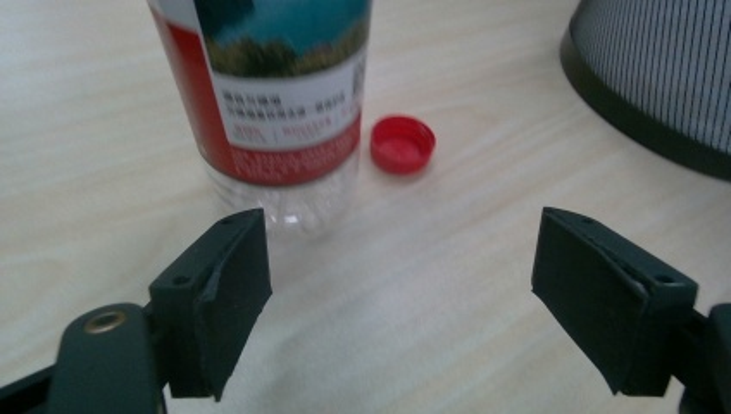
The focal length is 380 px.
What are the coordinates, in metres, of the bottle in a camera-centered frame with axes x right, y down, z forward?
Answer:
(-0.024, -0.037, 0.091)
